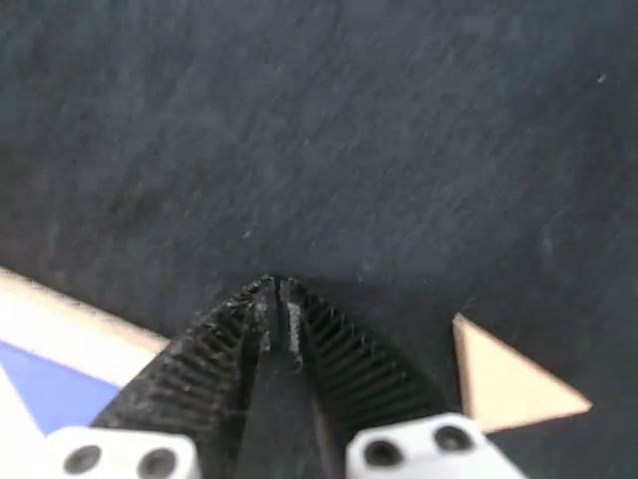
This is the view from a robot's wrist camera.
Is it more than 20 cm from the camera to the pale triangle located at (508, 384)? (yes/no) No.
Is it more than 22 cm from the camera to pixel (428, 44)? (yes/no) No.
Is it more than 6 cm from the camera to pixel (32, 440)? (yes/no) Yes.
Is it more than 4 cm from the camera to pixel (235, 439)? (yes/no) Yes.
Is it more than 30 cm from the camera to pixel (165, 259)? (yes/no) No.
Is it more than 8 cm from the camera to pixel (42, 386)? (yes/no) Yes.
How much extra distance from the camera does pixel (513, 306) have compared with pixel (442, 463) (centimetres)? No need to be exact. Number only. 7
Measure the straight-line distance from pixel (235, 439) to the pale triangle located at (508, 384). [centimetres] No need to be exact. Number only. 9
